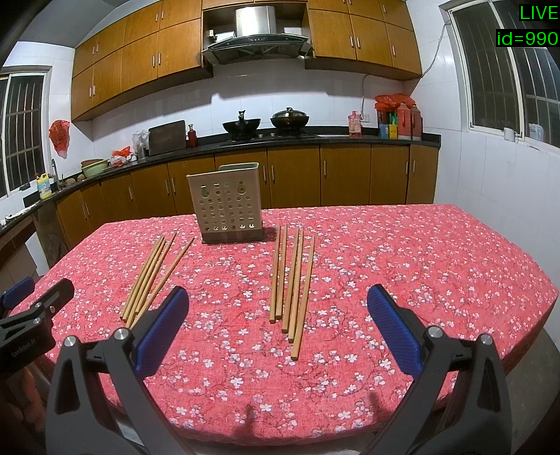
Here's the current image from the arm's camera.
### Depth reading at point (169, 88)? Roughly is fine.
163 cm

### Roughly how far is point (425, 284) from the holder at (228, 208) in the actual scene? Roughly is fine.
36 cm

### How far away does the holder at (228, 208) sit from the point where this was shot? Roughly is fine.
40 cm

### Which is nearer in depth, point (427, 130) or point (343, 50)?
point (343, 50)

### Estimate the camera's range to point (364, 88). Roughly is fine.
175 cm

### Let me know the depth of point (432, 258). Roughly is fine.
32 cm

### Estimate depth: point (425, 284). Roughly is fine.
26 cm

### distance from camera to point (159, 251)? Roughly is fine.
40 cm

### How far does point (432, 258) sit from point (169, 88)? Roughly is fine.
241 cm

